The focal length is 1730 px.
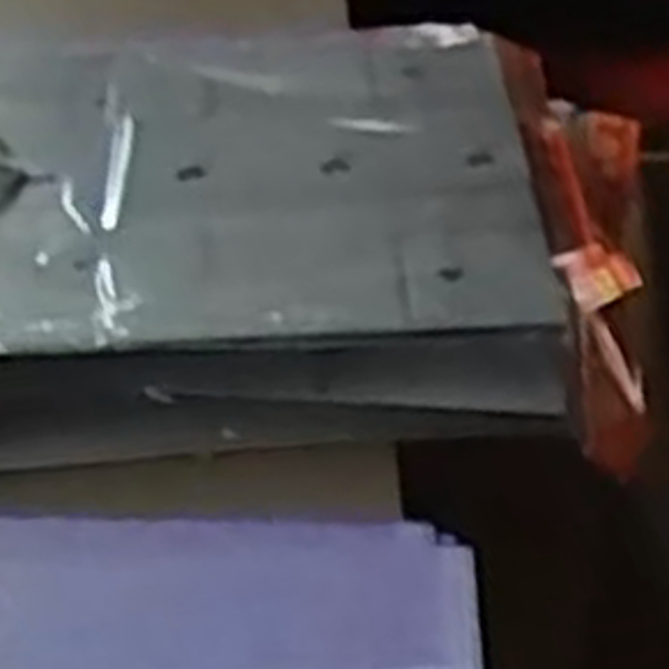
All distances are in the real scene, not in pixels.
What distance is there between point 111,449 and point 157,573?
3.69 inches

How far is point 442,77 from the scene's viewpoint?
3.070 feet

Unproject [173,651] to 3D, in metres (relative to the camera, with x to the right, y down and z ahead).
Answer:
(-0.061, 0.120, 0.651)

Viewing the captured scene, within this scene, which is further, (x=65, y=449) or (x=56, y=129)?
(x=56, y=129)

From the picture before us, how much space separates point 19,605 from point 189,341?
5.24 inches

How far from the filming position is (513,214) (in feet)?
2.634

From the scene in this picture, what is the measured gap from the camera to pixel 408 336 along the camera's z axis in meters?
0.725

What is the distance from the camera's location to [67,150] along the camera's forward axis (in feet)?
2.864

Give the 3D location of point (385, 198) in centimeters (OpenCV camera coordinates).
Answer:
(2.4, -6.4, 82.1)

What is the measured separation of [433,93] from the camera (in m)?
0.916

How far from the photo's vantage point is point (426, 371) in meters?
0.728

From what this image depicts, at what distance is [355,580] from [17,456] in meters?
0.172

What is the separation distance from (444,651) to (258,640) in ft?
0.233

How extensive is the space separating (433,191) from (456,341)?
124 millimetres

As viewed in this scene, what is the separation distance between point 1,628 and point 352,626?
0.138 meters

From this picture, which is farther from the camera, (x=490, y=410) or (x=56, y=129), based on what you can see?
(x=56, y=129)

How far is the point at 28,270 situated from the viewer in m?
0.777

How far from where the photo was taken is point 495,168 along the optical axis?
835 mm

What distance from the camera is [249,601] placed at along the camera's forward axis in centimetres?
67.1

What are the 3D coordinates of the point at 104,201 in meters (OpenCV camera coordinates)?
(-0.112, -0.065, 0.843)
